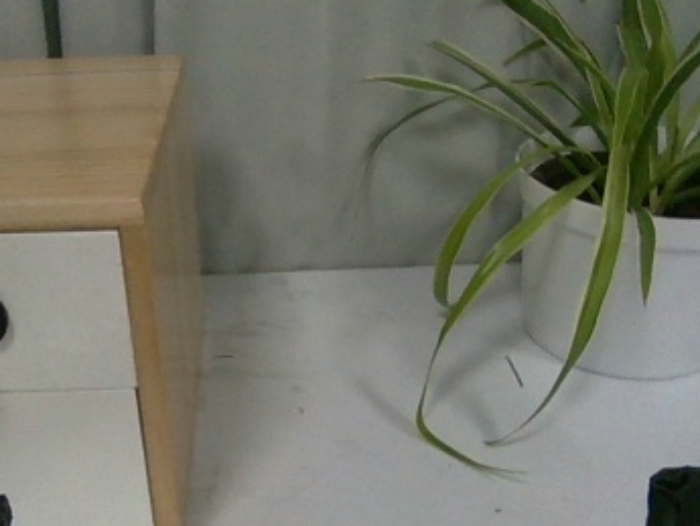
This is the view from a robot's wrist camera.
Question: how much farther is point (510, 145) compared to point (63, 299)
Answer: 13.9 inches.

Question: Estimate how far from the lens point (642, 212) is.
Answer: 20.1 inches.

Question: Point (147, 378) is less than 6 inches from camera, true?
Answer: Nope.

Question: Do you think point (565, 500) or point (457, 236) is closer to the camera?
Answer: Point (565, 500).

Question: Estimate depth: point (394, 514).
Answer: 18.2 inches.

